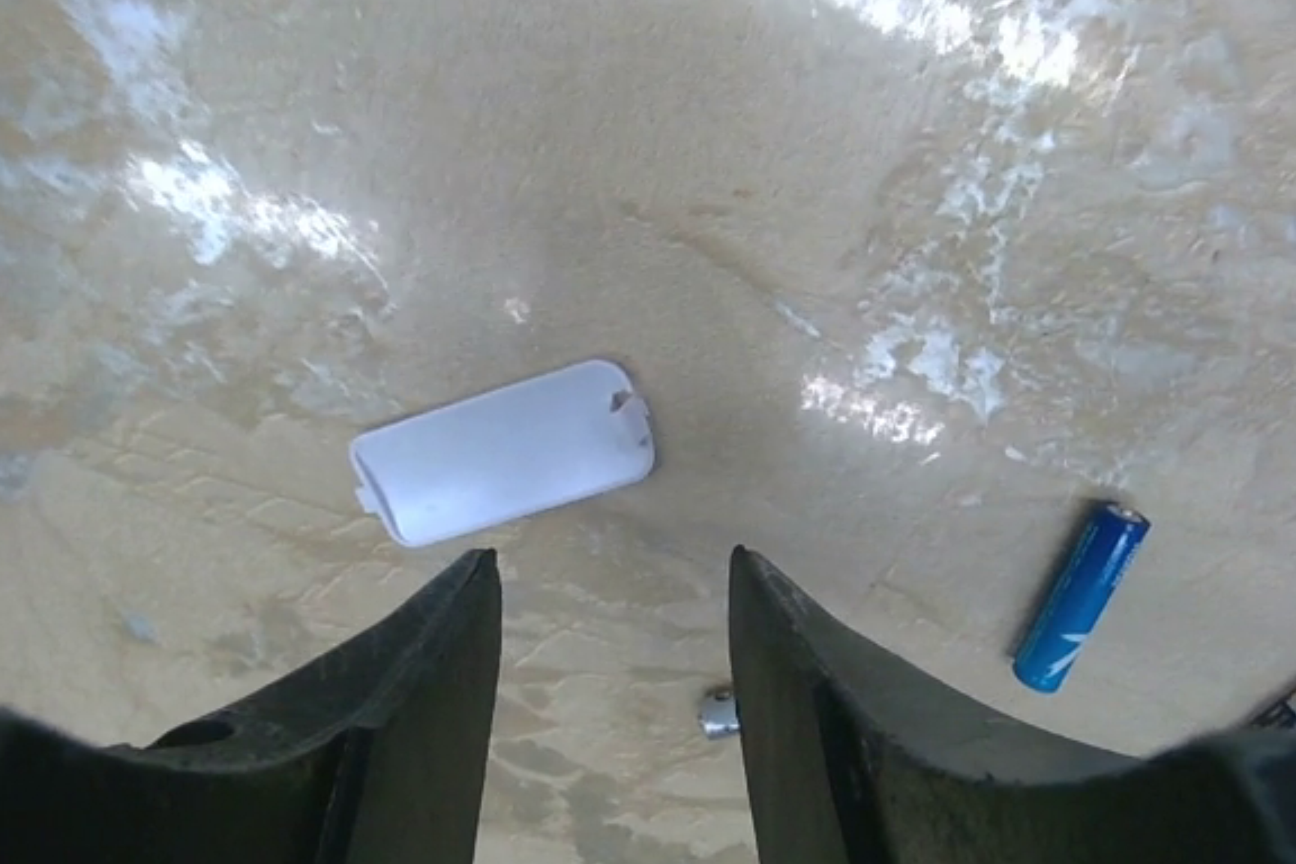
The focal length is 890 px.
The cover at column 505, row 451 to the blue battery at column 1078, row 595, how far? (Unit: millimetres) 121
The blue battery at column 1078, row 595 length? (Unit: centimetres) 4.4
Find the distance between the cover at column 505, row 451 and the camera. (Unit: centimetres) 18.1
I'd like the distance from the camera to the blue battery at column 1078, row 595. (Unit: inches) 7.1
